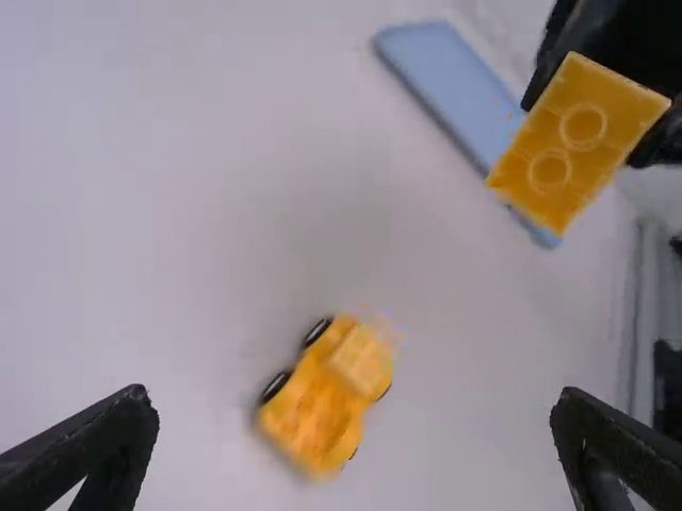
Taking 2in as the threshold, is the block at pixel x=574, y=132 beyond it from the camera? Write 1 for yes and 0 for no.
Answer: 1
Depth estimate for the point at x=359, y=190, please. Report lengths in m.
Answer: Approx. 0.391m.
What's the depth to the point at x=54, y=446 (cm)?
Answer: Approx. 6.5cm.
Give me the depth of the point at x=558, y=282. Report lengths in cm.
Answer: Approx. 52.7cm.
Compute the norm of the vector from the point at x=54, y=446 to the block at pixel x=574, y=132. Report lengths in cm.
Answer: Approx. 14.2cm.
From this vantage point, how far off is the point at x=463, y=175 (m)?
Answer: Approx. 0.516m.
